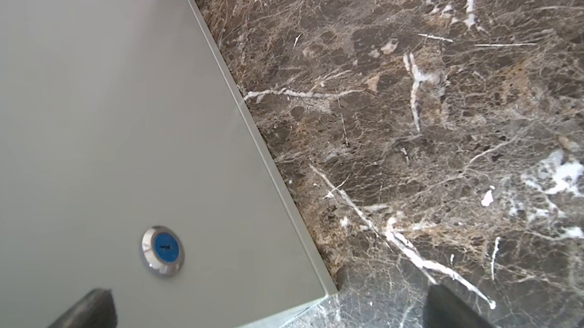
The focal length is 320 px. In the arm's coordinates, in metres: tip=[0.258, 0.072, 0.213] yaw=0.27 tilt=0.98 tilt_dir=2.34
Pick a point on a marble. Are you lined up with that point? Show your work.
Marble: pixel (464, 1)
Where the gripper would land if it went straight down: (417, 267)
Offset right in the picture: about 0.072 m
Offset up in the picture: about 0.202 m
Picture right, in the arm's axes = (cos(yaw), sin(yaw)) = (cos(0.27), sin(0.27)) = (0.964, 0.267)
Picture up, in the arm's axes = (-sin(yaw), cos(yaw)) = (-0.267, 0.964)
Move = offset right * picture right + offset up * picture up = 0.072 * (0.964, 0.267) + 0.202 * (-0.267, 0.964) = (0.015, 0.214) m
New position = tip + move = (0.258, 0.072) + (0.015, 0.214) = (0.273, 0.286) m
Length of the move = sqrt(0.015^2 + 0.214^2) = 0.215 m
Lined up (within 0.02 m)? 0.215 >= 0.02, so no
